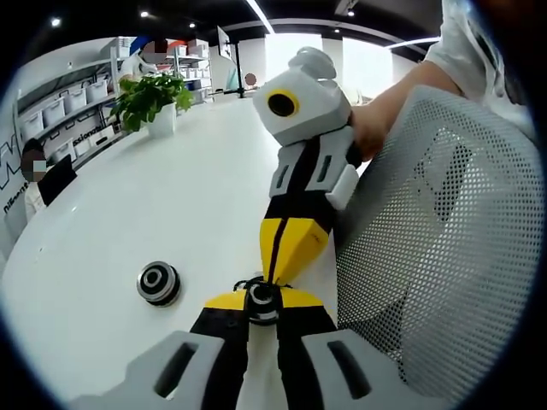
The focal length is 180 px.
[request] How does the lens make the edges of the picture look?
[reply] Curved, with dark corners
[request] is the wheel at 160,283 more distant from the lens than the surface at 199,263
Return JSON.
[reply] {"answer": false}
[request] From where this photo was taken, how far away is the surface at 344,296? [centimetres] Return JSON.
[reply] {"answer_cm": 15.1}
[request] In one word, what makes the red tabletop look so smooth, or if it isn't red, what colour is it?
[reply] White
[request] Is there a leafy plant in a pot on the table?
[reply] Yes, a green plant stands in a white pot.
